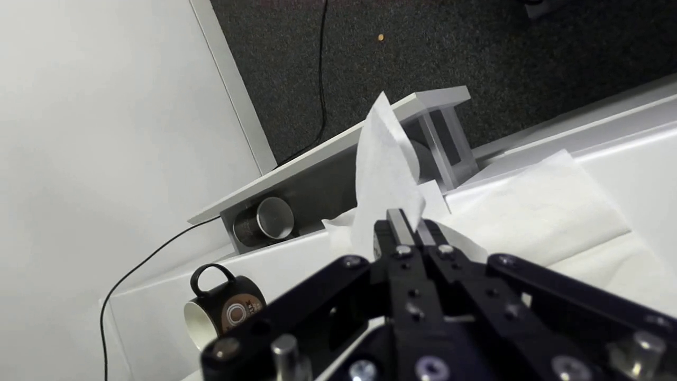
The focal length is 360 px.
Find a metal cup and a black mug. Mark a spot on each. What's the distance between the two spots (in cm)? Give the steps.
Metal cup: pixel (264, 223), depth ≈ 71.5 cm
Black mug: pixel (222, 306), depth ≈ 51.0 cm
Difference in the image plane ≈ 10.1 cm
Depth difference = 71.5 − 51.0 = 20.5 cm
Distance = √(difference in the image plane² + depth difference²) = √(10.1² + 20.5²) = 22.9 cm
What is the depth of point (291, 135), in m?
1.707
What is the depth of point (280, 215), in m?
0.749
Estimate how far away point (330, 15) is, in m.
1.403
